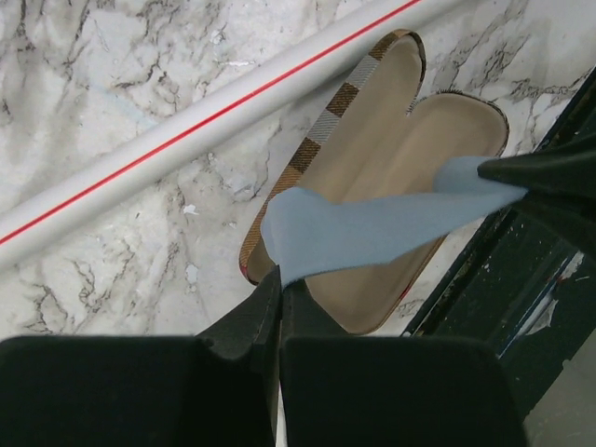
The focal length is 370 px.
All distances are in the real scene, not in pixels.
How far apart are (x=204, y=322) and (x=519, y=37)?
27.9cm

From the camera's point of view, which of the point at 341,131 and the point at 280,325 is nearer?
the point at 280,325

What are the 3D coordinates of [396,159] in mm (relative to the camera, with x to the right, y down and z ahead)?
(62, -44, 236)

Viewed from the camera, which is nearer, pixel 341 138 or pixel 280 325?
pixel 280 325

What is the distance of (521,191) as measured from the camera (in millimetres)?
131

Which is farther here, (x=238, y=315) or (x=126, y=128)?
(x=126, y=128)

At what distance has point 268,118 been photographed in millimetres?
221

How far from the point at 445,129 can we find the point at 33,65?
238mm

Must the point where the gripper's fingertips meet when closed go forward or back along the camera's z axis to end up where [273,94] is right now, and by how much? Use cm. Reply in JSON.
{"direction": "forward", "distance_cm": 4.4}

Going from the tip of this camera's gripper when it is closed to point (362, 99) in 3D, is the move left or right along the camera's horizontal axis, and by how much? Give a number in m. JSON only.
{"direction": "right", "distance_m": 0.042}

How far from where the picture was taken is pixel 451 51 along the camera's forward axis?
231 millimetres

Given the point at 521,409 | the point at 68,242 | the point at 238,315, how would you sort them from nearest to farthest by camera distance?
the point at 238,315 → the point at 68,242 → the point at 521,409

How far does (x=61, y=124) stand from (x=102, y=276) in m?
0.09

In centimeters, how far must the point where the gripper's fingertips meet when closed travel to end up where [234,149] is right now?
10.4

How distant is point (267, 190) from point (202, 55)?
8.6 cm

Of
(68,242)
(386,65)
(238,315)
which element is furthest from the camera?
(68,242)

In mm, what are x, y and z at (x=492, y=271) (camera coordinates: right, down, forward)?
(144, 33, 273)

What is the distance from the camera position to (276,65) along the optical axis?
0.19 metres

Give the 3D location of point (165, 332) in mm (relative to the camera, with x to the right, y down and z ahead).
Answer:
(-90, 69, 241)

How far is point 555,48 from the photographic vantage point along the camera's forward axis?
242mm

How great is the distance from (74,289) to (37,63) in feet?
0.43

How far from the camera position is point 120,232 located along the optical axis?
0.727 feet

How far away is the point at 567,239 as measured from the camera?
0.11 metres

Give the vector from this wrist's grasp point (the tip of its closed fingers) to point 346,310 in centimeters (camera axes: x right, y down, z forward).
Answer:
(3.5, 3.2, 7.7)

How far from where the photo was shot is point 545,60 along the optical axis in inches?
9.55

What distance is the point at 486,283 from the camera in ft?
0.90

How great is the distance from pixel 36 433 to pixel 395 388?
0.03m
